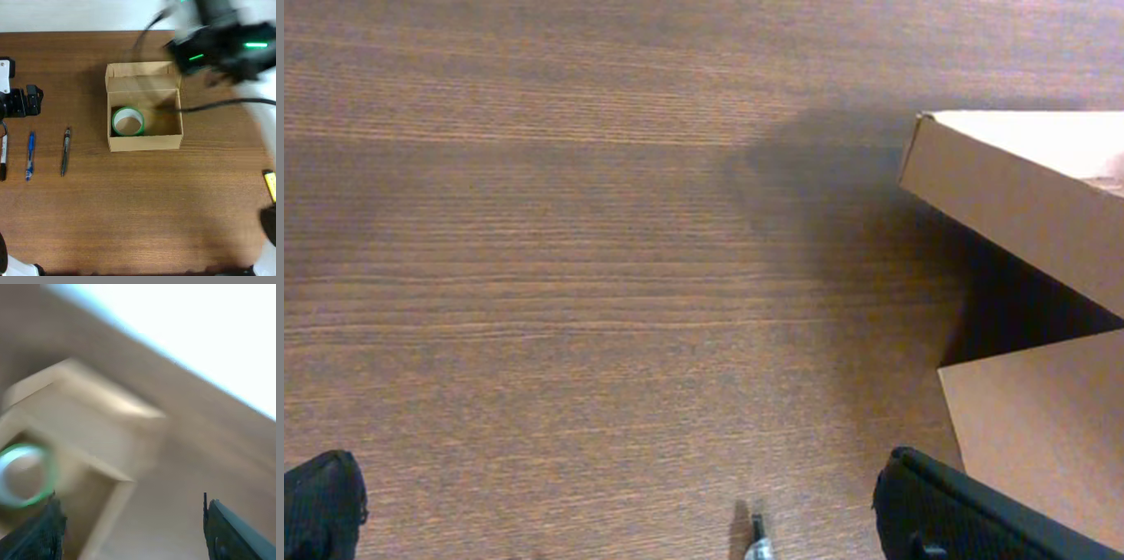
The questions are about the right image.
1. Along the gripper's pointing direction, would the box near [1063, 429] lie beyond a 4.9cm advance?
Yes
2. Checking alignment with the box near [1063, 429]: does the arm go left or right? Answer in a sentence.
From the hand's current position, the box near [1063, 429] is to the right.
